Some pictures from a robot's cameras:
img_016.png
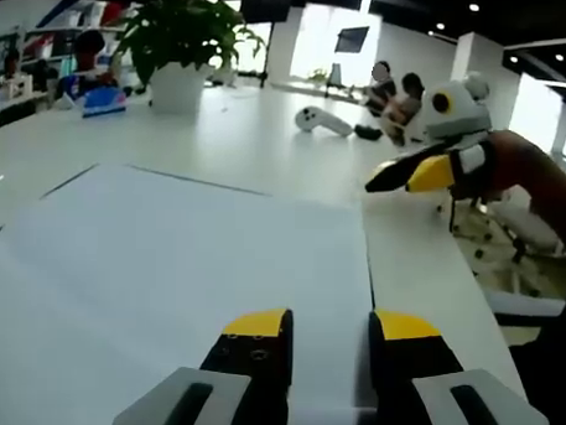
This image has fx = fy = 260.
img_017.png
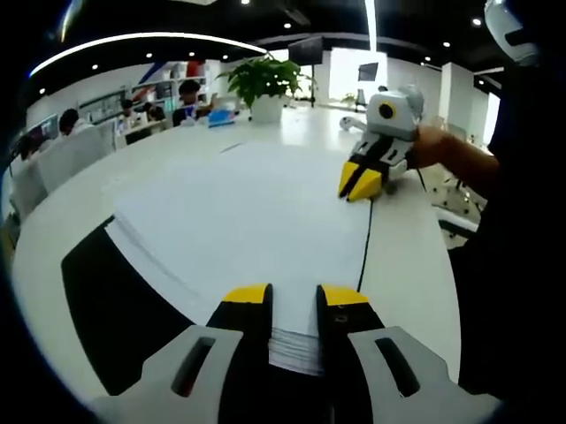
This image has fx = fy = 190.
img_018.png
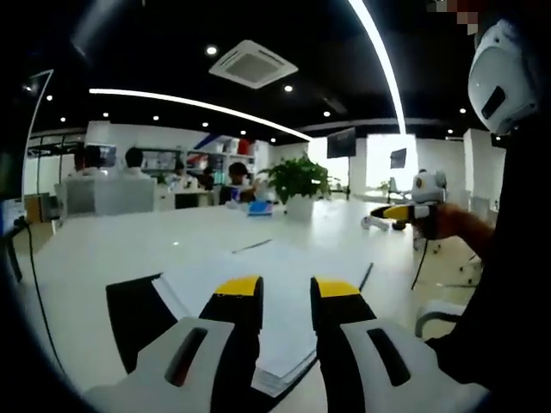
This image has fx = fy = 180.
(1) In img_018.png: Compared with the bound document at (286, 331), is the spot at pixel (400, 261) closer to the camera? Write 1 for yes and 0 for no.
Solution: 0
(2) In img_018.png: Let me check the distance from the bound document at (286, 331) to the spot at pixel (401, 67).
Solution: approx 3509 millimeters
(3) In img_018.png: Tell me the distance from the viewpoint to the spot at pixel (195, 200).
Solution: It's about 3290 millimeters away.
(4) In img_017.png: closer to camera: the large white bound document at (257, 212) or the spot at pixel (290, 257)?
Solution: The spot at pixel (290, 257), I think.
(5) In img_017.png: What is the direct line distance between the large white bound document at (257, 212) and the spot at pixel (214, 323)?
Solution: About 142 millimeters.
